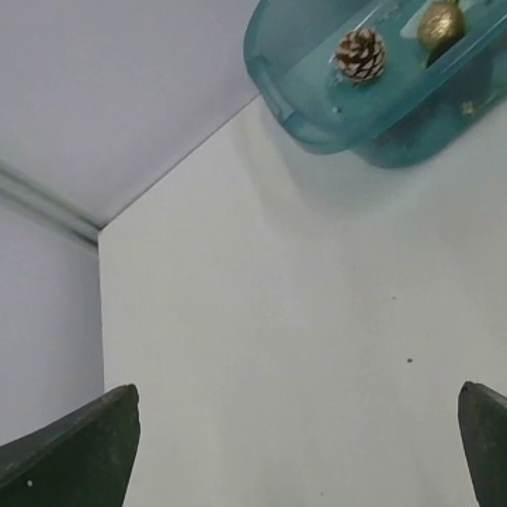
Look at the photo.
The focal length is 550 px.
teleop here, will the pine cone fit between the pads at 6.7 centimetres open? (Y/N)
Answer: Y.
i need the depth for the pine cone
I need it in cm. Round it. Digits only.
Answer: 46
